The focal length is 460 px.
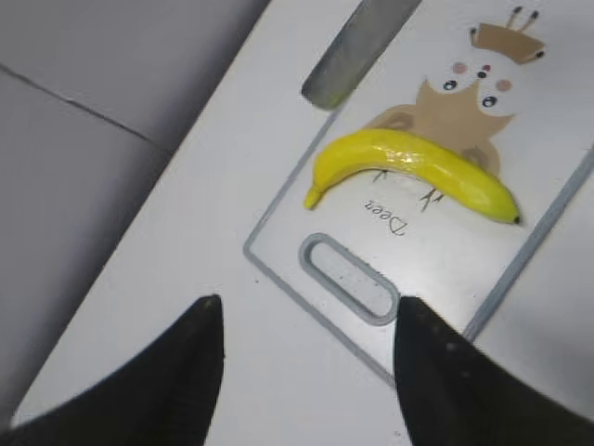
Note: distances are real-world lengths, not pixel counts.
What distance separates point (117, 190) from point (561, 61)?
0.490m

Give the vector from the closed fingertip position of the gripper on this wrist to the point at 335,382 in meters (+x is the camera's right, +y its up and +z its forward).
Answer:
(0.031, -0.119, 0.284)

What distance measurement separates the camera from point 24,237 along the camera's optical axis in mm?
513

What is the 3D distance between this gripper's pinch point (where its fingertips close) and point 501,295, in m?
0.284

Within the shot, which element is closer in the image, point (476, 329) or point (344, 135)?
point (476, 329)

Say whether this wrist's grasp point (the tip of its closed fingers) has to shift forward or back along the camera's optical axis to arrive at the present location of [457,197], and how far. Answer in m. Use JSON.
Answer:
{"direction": "forward", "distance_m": 0.243}

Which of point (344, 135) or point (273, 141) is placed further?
point (273, 141)

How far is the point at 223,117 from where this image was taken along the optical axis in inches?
21.26

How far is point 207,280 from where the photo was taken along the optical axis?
19.49 inches

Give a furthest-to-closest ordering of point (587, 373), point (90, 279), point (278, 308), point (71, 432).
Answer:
point (90, 279) → point (278, 308) → point (587, 373) → point (71, 432)

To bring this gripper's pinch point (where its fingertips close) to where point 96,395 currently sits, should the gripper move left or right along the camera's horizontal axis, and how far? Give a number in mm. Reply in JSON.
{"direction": "left", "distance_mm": 35}

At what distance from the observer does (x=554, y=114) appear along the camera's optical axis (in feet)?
1.203

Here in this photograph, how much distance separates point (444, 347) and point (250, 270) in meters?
0.391

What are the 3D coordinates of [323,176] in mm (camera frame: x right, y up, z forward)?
(25, 29, 431)

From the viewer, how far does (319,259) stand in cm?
43.6

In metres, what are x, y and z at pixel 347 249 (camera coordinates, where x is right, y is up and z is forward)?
(0.047, -0.039, 0.423)

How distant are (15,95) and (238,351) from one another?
1.073ft

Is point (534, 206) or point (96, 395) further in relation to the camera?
point (534, 206)

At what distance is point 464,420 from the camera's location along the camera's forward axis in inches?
2.91

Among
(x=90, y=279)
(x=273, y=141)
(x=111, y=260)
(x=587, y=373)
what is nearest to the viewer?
(x=587, y=373)

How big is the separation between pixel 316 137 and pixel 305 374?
0.230 metres

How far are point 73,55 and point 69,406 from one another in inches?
18.42

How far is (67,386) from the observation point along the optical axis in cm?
55.7

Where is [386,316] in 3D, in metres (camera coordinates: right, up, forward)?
(0.077, -0.093, 0.392)

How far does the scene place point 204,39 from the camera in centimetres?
55.4

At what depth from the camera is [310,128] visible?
0.477 m

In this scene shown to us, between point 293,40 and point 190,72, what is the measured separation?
0.451 ft
